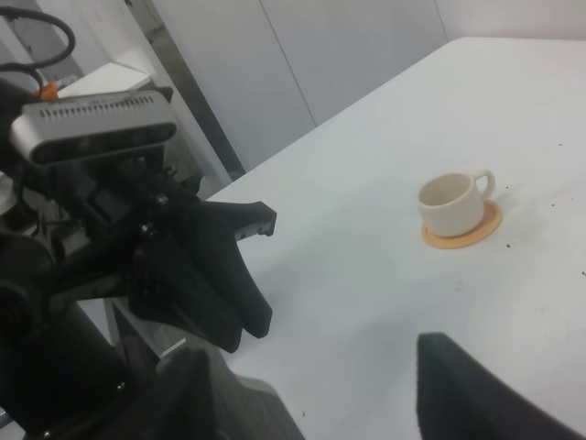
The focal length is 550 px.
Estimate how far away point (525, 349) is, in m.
0.371
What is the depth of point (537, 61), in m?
0.715
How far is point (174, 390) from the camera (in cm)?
9.6
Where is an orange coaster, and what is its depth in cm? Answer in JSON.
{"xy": [489, 224], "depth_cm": 48.5}
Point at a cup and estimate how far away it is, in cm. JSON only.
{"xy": [450, 199], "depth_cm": 49.4}
